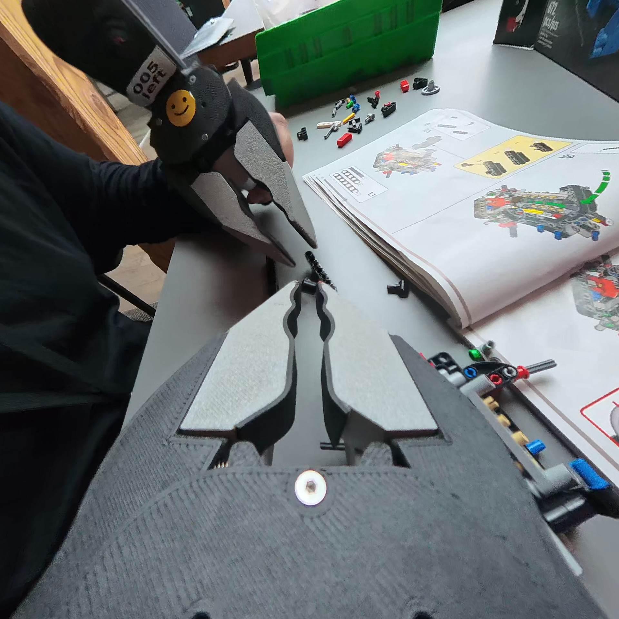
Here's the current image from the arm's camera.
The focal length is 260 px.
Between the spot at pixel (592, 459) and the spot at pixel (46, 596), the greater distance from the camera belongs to the spot at pixel (592, 459).
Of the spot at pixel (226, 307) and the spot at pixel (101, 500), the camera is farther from the spot at pixel (226, 307).
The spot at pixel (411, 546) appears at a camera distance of 4.3 cm.
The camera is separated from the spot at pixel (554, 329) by 15.7 cm.
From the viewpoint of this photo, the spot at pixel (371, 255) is 23.6 cm away.
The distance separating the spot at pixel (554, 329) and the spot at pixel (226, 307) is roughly 24.7 cm.
